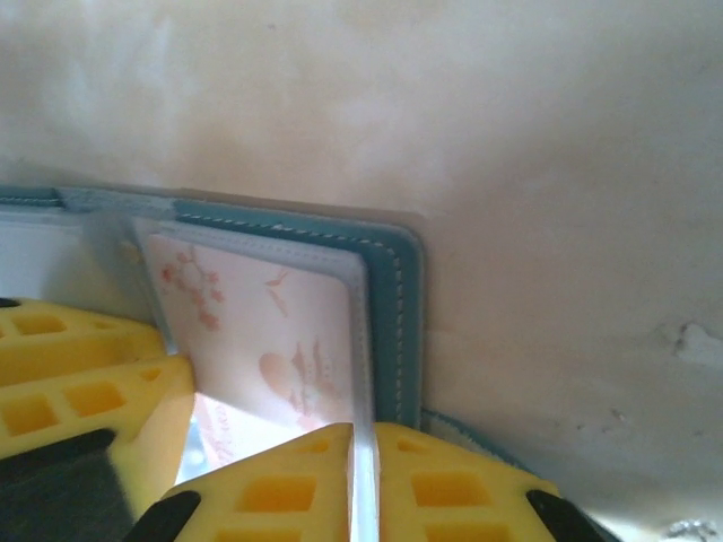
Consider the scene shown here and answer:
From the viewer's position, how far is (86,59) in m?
0.095

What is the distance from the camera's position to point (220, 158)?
9.0 centimetres

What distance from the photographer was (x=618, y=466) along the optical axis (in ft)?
0.258

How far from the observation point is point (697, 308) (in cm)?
6.2

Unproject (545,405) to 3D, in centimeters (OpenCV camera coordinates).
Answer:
(3.3, 2.4, 8.0)

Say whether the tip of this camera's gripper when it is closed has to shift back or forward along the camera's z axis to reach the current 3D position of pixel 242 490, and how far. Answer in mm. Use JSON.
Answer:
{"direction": "back", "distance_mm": 28}

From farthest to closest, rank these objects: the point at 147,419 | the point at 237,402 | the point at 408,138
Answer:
the point at 237,402, the point at 147,419, the point at 408,138

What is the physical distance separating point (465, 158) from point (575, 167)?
1.5 centimetres

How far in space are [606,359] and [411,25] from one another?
0.195 ft

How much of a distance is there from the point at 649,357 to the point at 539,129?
0.127 ft

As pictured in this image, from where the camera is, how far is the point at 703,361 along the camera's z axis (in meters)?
0.064

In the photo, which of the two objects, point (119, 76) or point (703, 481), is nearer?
point (703, 481)

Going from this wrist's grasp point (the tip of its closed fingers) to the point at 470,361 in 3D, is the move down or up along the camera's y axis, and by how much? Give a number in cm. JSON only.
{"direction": "up", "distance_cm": 1.9}

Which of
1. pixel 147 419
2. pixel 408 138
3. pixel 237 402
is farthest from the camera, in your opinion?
pixel 237 402

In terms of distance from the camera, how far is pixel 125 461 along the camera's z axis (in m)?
0.084

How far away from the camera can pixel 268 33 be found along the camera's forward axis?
7.3 cm

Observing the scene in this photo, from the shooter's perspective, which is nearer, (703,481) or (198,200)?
(703,481)

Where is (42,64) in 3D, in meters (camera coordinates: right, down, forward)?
(-0.075, -0.049, 0.103)

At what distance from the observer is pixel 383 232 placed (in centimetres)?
7.8

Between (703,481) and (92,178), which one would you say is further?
(92,178)

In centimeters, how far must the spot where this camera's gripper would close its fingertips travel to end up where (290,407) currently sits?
2.0

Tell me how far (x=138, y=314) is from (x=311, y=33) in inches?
3.46

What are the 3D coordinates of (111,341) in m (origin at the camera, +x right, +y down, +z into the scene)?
(-0.065, 0.017, 0.114)

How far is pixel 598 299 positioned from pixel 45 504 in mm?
95

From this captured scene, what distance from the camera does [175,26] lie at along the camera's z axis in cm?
8.1

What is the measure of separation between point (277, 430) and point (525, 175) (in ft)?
0.273

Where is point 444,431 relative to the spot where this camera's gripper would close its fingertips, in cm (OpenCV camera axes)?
(1.7, -0.2, 0.0)
